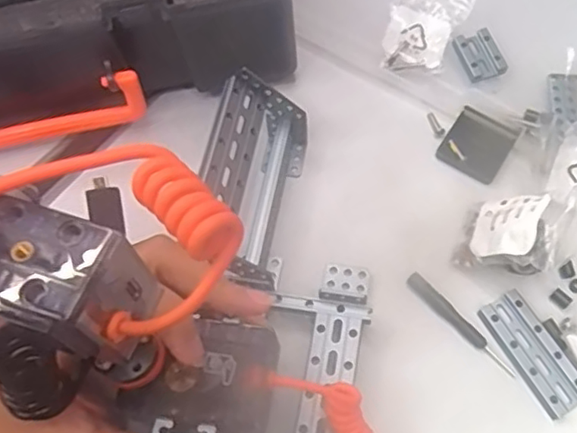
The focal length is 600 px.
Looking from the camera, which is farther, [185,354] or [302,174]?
[302,174]

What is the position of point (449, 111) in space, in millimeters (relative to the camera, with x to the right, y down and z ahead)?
(100, -65, 368)

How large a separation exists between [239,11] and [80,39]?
0.267 feet

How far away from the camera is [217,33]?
333 mm

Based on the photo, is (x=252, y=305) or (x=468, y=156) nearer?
(x=252, y=305)

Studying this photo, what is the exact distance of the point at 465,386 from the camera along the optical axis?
0.979ft

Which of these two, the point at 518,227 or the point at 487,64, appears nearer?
the point at 518,227

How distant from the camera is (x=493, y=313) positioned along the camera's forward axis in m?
0.307

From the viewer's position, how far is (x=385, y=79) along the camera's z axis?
375mm

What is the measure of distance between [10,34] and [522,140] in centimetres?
28.3

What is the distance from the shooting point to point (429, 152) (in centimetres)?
36.2

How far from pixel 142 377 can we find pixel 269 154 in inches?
5.71

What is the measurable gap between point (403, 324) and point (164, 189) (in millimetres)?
194

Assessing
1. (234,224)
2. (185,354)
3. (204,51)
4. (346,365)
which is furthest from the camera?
(204,51)

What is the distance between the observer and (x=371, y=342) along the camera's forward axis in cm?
30.7

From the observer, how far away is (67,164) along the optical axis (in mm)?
159

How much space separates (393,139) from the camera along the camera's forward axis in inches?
14.41

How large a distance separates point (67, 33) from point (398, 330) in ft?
0.738

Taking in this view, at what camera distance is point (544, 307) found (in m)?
0.310

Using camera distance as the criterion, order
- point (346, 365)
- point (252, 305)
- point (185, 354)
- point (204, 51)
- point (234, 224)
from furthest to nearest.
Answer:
point (204, 51)
point (346, 365)
point (252, 305)
point (185, 354)
point (234, 224)

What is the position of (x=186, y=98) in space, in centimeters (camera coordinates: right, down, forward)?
(-6.3, -7.4, 38.7)

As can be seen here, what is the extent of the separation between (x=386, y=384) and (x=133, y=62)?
222 mm

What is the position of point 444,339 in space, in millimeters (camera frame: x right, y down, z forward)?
(81, 64, 309)
